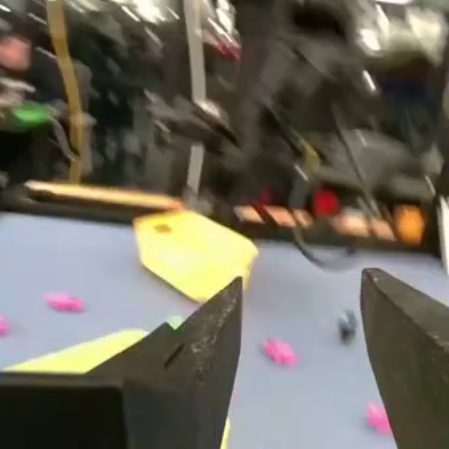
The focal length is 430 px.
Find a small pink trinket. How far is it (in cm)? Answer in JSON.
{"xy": [277, 348], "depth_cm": 45.1}
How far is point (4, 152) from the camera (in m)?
1.996
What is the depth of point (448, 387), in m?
0.065
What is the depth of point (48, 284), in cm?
52.1
